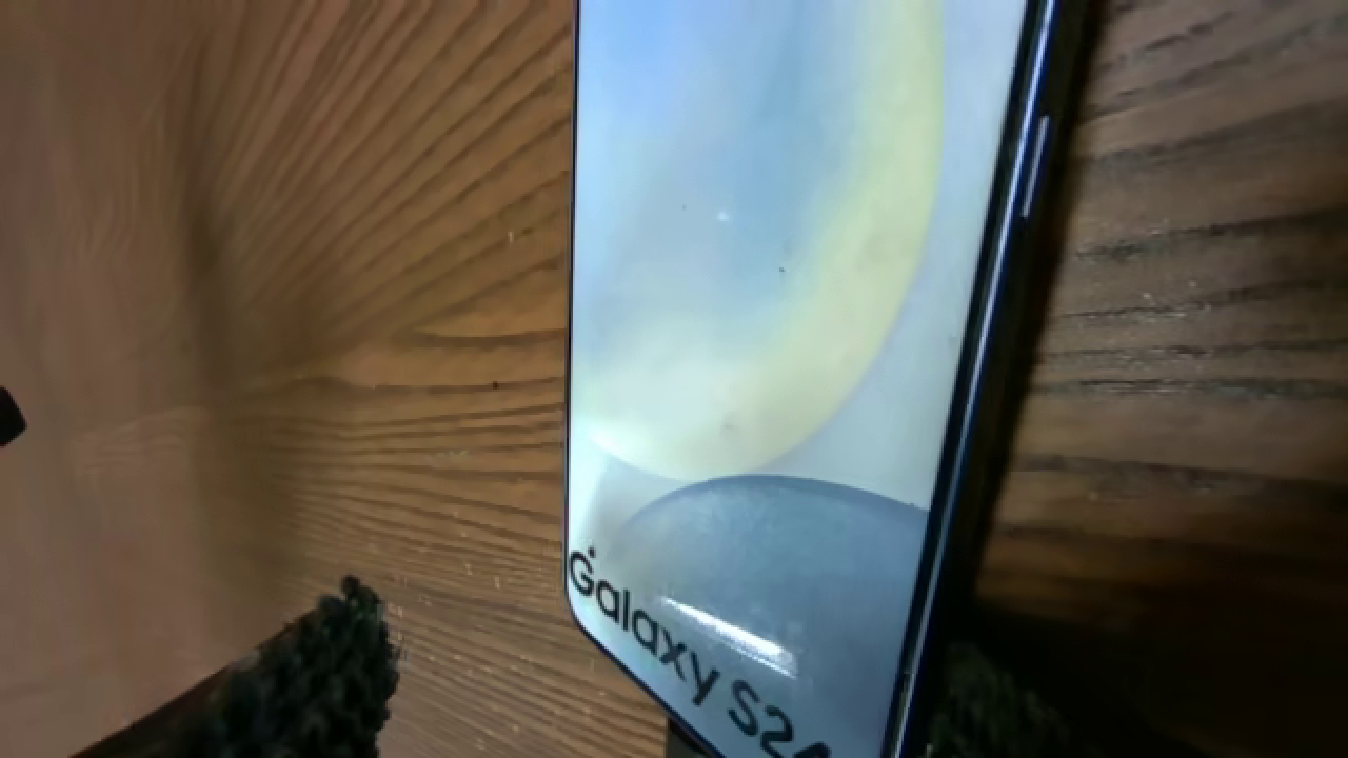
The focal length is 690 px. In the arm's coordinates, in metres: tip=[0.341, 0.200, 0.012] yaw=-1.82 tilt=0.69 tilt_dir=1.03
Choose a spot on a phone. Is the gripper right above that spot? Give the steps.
Phone: pixel (780, 318)
Where the gripper would land: (722, 585)
Gap right in the picture: about 0.006 m
Gap up in the picture: about 0.042 m
Picture right, in the arm's axes = (cos(yaw), sin(yaw)) = (cos(-1.82), sin(-1.82)) = (-0.247, -0.969)
Picture up, in the arm's axes = (-sin(yaw), cos(yaw)) = (0.969, -0.247)
Move = gap right * picture right + gap up * picture up = 0.006 * (-0.247, -0.969) + 0.042 * (0.969, -0.247) = (0.039, -0.016) m
Target = tip + move = (0.341, 0.200) + (0.039, -0.016) = (0.380, 0.184) m
Distance to move = sqrt(0.039^2 + (-0.016)^2) = 0.042 m
Lined up (within 0.02 m)? 0.042 >= 0.02, so no
